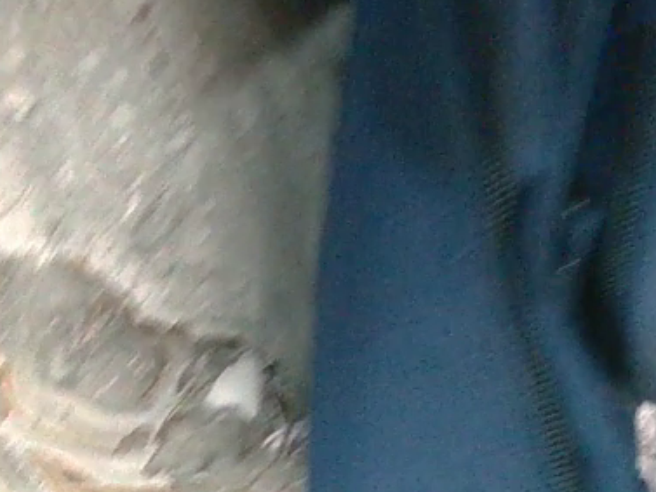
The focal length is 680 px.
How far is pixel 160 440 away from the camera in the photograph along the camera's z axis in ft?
0.583

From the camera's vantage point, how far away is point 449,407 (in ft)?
0.442

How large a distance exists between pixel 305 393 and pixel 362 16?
0.126 metres

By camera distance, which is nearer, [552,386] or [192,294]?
[552,386]

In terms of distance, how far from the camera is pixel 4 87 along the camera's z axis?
0.128 meters

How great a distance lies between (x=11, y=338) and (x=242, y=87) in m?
0.080

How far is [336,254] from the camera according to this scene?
147 millimetres

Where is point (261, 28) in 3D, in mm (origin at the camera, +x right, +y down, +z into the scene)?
(-16, -53, 171)

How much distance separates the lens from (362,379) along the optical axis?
14.4 cm

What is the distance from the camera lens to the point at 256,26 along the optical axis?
0.559ft

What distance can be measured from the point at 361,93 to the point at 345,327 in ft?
0.161

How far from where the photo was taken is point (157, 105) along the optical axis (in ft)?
0.508

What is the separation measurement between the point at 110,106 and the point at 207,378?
7.8 cm

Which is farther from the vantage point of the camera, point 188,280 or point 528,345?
point 188,280

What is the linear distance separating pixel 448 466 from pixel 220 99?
10.0 cm

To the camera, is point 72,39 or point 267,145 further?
point 267,145

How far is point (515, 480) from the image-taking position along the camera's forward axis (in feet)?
0.424

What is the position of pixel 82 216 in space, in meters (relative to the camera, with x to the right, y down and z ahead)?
(-0.053, -0.006, 0.147)

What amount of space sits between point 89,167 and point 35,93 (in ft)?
0.062

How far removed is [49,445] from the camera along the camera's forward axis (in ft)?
0.498

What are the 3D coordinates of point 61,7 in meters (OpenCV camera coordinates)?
(-0.051, -0.046, 0.133)
